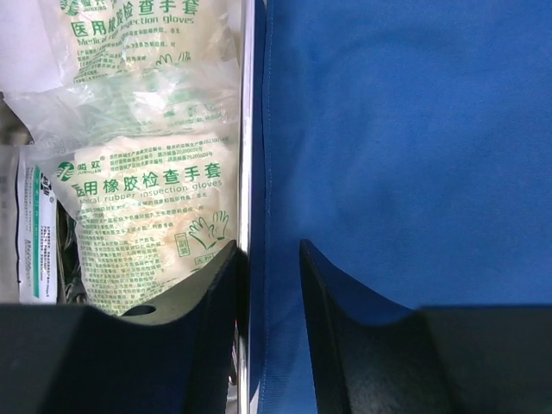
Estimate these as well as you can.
[request] What distance is the drape at pixel (405, 155) from the camera at? (Unit: cm) Format: JSON
[reply] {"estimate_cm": 14.5}
[request] What distance is point (74, 54) from the camera at? (Unit: cm) Format: JSON
[reply] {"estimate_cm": 16.3}
[request] What distance is point (283, 281) from the camera at? (Unit: cm) Format: JSON
[reply] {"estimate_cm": 16.1}
[request] What distance is point (399, 97) from the camera at? (Unit: cm) Format: JSON
[reply] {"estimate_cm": 14.5}
[request] What distance is point (428, 229) from the camera at? (Unit: cm) Format: JSON
[reply] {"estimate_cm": 14.5}
